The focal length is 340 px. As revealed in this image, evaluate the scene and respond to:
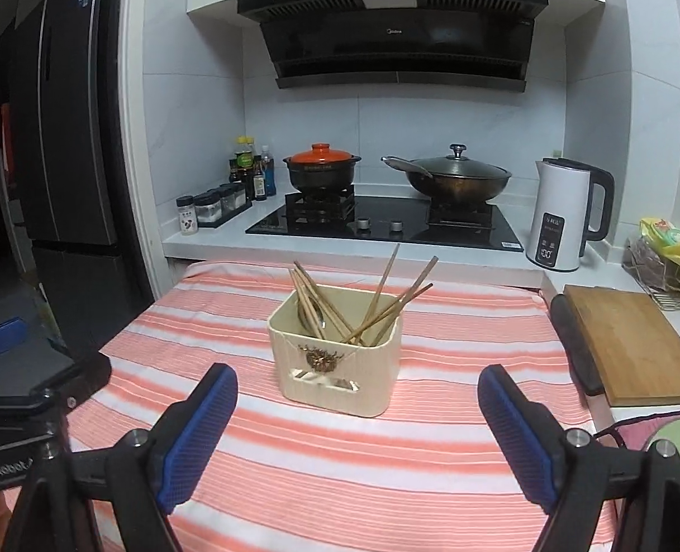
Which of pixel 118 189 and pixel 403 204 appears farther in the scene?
pixel 403 204

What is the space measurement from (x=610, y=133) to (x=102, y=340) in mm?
1957

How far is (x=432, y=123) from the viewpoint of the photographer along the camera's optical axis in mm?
1129

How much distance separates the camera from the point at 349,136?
1.229 metres

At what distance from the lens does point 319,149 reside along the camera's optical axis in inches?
39.44

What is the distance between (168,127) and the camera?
87.5cm

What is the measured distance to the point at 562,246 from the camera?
2.096 feet

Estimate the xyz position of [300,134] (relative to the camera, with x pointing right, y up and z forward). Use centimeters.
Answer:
(-16.1, 55.7, 127.1)

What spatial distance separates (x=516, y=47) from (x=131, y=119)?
114.4 centimetres

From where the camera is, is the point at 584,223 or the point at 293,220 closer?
the point at 584,223

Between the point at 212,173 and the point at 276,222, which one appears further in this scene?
the point at 212,173

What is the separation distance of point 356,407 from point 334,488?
119 mm

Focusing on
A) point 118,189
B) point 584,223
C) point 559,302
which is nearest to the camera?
point 559,302

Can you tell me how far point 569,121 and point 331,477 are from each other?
50.27 inches

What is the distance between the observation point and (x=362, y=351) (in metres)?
0.388

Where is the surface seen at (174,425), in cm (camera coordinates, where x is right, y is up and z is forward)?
(-4.8, -4.3, 8.5)

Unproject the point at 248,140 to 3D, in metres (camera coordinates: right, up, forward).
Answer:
(-0.359, 0.524, 1.233)

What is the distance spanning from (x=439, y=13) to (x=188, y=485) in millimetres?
1152

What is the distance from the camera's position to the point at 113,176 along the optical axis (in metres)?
0.788

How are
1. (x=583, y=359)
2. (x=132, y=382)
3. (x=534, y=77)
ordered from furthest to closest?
(x=534, y=77)
(x=132, y=382)
(x=583, y=359)

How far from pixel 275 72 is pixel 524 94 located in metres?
0.957

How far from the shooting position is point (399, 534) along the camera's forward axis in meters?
0.280

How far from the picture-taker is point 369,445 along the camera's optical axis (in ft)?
1.296
